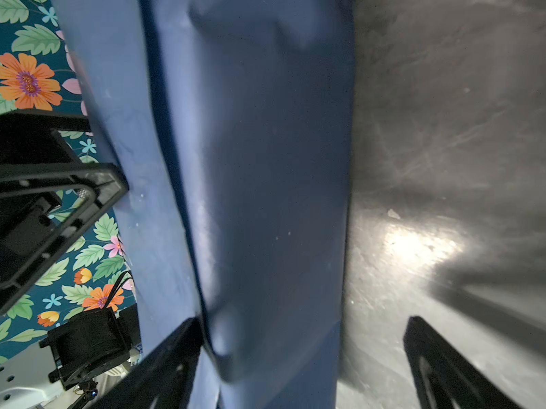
The spot at (82, 250) is how far from the camera? Around 26.2 in.
Can you estimate how far the spot at (380, 340) is from the spot at (66, 89)? Roughly 30.0 in.
how far is it the spot at (416, 214) to the spot at (82, 250) Just about 31.4 in.
If I drew a straight line from the spot at (85, 278) to the spot at (204, 153), how long would it be? Roughly 31.2 in.
